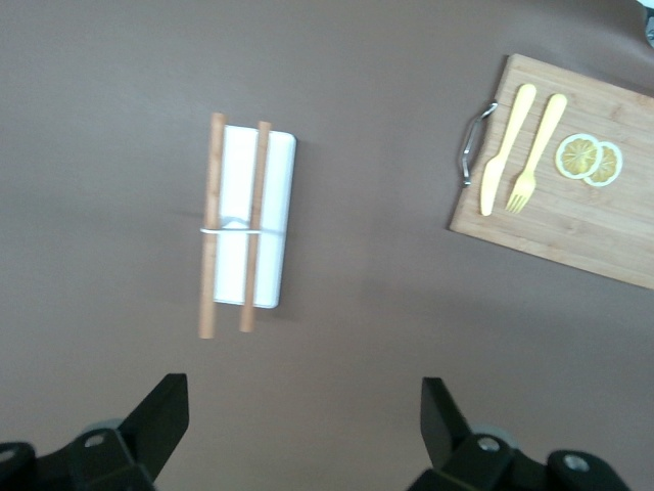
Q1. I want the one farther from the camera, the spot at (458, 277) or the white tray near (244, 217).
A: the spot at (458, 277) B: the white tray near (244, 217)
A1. A

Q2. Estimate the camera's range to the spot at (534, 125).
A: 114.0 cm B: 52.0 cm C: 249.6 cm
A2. B

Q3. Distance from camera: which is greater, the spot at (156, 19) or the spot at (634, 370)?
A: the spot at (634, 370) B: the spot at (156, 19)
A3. A

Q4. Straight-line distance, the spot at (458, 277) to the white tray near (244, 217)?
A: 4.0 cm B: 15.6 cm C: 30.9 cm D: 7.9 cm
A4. C

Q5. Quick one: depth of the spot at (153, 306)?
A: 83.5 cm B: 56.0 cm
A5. B

